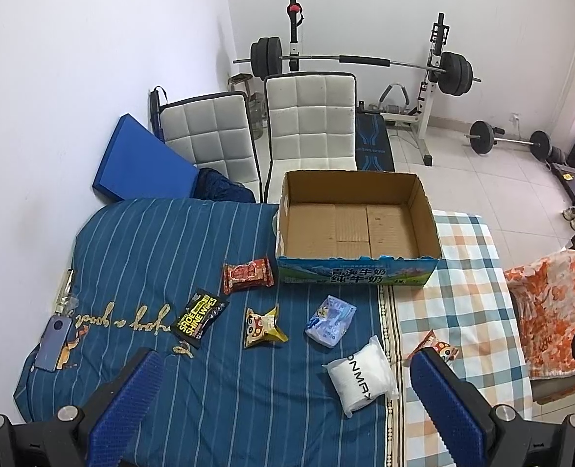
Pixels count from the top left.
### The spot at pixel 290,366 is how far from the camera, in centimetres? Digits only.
53.9

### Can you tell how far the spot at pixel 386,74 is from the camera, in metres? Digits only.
1.957

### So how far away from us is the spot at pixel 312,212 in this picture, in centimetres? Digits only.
77.2

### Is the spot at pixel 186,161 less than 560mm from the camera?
Nope.

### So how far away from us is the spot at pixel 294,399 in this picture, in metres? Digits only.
0.497

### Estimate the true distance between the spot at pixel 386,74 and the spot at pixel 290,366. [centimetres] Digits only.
216.5

